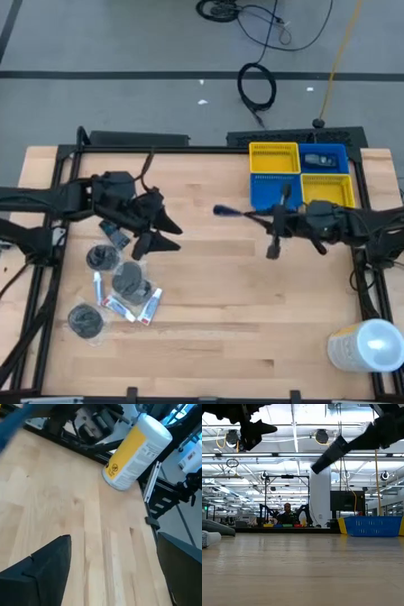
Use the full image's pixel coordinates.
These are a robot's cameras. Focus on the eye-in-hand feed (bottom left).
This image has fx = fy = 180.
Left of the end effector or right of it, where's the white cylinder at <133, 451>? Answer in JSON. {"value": "right"}
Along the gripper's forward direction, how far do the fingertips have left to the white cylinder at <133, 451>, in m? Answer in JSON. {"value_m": 0.428}
